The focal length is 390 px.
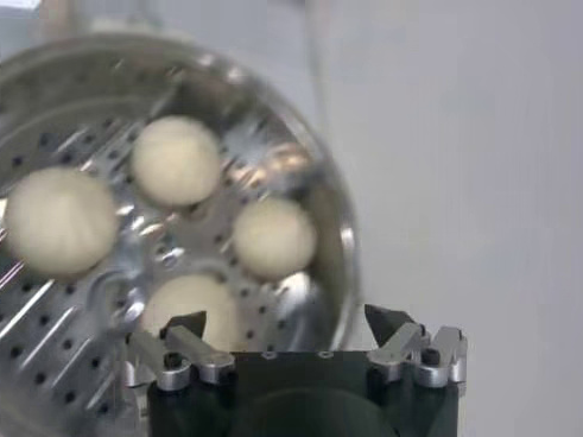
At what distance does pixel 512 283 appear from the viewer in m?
0.417

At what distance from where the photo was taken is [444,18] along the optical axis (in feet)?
1.668

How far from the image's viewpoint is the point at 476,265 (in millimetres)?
450

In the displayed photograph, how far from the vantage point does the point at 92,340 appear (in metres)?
0.264

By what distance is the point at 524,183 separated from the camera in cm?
41.6

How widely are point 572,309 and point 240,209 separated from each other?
32.2cm

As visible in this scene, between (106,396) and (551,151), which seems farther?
(551,151)

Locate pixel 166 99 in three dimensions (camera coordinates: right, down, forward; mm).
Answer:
(-111, -106, 343)

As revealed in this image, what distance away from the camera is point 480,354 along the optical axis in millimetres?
433

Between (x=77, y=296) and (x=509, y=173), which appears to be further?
(x=509, y=173)

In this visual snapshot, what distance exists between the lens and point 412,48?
0.548 meters

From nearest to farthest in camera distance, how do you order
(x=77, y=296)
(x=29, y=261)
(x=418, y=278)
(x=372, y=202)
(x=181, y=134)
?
(x=29, y=261)
(x=77, y=296)
(x=181, y=134)
(x=418, y=278)
(x=372, y=202)

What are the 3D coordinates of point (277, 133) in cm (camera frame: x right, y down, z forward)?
(-1.4, -7.8, 36.2)

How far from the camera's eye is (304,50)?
724mm

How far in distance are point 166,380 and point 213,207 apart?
0.217 meters

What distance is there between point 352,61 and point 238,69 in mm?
371

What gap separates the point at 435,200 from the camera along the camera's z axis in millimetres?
502

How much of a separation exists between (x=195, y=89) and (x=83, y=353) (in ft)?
0.740

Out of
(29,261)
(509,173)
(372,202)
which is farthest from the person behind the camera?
(372,202)

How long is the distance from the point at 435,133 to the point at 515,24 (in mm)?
139

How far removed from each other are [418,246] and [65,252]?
1.362 feet

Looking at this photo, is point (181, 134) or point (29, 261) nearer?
point (29, 261)

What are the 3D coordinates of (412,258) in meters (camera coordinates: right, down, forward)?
(0.158, 0.052, 0.522)
